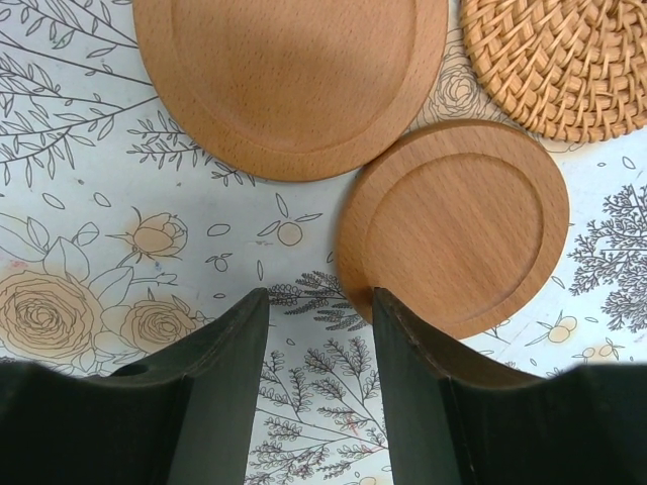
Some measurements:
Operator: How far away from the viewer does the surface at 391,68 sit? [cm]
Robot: About 12.1 centimeters.
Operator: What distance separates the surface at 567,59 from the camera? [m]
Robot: About 0.126 meters.
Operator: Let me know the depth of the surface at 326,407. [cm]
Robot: About 18.3 centimeters.
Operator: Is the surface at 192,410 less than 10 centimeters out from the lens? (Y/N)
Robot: Y.
